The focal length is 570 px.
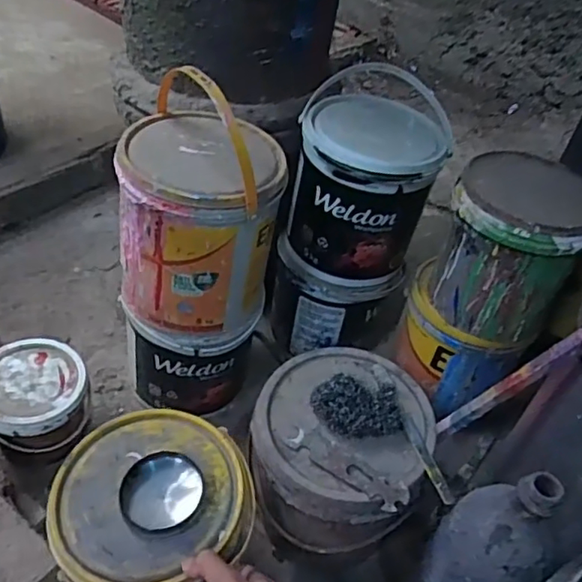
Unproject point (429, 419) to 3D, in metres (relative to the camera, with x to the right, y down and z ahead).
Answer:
(0.147, 0.136, 0.609)

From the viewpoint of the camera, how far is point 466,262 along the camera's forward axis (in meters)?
0.67

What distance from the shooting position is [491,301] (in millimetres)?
671

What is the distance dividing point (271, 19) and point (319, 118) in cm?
12.5

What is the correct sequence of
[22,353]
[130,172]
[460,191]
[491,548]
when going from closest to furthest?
[491,548] → [130,172] → [460,191] → [22,353]

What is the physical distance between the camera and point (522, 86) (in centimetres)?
158.2

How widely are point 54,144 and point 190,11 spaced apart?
2.103 feet

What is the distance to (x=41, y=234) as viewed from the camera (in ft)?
3.49

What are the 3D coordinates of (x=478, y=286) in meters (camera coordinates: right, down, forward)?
(0.218, -0.006, 0.670)

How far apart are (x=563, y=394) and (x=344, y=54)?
129.6 centimetres

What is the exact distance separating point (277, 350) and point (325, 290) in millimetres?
192

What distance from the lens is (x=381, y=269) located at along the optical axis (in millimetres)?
760

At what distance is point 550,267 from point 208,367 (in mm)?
427

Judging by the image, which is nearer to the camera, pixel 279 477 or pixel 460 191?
pixel 279 477

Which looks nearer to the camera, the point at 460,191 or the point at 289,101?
the point at 460,191

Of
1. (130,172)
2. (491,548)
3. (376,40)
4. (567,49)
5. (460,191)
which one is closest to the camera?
(491,548)

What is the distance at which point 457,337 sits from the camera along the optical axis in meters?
0.73

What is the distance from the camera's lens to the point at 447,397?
80.1 cm

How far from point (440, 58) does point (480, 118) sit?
21.4 centimetres

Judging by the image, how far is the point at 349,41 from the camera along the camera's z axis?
66.06 inches

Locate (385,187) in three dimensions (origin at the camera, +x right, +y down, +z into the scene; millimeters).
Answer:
(106, -117, 649)

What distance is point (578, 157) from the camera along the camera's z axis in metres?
0.70
